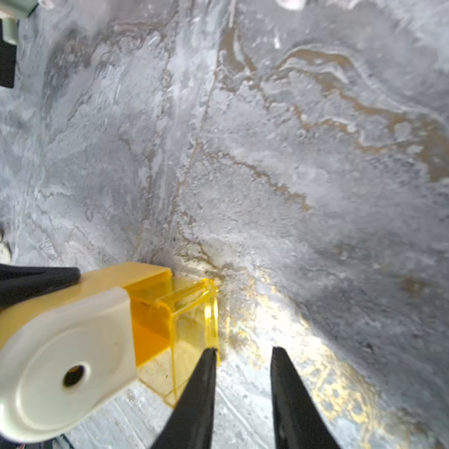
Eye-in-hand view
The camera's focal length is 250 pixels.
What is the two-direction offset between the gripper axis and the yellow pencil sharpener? left 7 cm, up 0 cm
